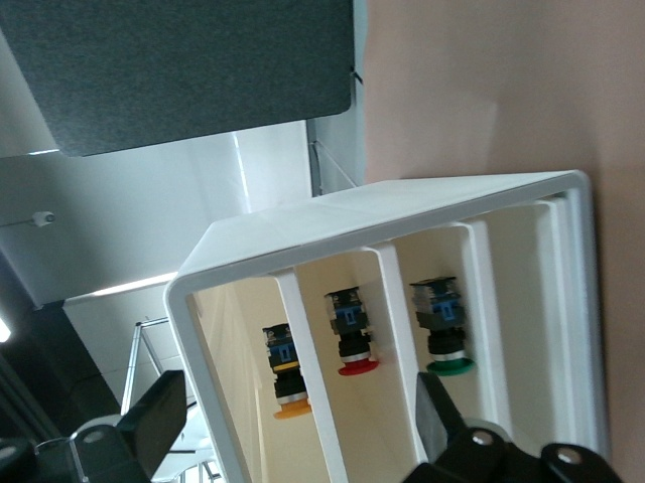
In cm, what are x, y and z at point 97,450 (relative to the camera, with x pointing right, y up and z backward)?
(-5.8, -5.2, -9.8)

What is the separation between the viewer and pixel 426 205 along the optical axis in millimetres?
260

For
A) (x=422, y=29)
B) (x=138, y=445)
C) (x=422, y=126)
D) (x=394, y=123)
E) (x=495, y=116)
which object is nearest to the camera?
(x=138, y=445)

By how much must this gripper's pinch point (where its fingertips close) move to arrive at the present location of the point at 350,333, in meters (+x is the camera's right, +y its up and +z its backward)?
(0.033, -0.020, -0.200)

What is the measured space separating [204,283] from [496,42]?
31.8cm

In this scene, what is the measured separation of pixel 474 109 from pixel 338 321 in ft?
0.816

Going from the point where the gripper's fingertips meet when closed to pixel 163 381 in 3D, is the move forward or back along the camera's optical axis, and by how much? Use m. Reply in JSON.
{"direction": "back", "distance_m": 0.027}

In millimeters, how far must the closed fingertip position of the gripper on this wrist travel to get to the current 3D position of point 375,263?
123

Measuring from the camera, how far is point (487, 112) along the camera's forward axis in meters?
0.370

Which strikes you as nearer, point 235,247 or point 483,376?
point 235,247

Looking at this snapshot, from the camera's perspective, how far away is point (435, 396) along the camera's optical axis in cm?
13.0

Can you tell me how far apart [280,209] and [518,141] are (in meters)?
0.274

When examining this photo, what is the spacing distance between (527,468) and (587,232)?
23.4 cm

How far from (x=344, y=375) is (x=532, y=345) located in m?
0.174

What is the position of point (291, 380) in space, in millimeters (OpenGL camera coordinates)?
(-29, -115, -330)

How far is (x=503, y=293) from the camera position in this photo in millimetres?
350

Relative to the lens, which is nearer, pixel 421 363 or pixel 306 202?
pixel 421 363

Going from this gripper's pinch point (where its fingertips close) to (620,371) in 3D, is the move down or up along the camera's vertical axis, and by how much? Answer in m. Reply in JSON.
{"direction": "down", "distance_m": 0.032}

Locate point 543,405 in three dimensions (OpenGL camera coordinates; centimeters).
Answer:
(19.5, -14.3, -34.6)

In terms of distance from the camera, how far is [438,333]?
0.322 metres

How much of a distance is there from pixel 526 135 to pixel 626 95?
0.088 meters

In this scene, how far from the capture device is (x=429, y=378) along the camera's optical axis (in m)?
0.142

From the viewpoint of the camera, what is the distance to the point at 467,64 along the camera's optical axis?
383 mm

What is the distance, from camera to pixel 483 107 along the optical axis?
1.224ft

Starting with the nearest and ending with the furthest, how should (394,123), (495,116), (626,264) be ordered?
(626,264), (495,116), (394,123)

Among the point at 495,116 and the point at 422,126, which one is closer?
the point at 495,116

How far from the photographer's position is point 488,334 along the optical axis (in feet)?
0.933
